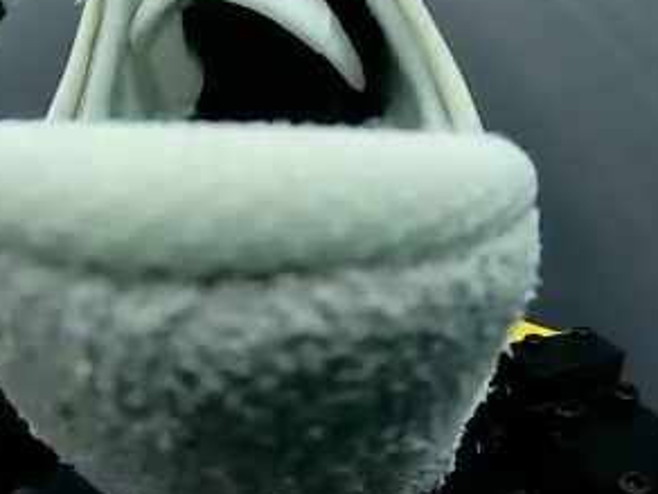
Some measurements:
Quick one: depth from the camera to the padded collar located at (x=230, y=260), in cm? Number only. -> 4
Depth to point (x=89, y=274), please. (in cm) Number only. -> 4
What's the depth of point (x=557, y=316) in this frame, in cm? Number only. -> 14
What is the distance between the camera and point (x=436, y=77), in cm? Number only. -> 8
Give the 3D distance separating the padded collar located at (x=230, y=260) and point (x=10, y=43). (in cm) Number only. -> 28
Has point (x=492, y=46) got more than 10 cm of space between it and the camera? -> Yes
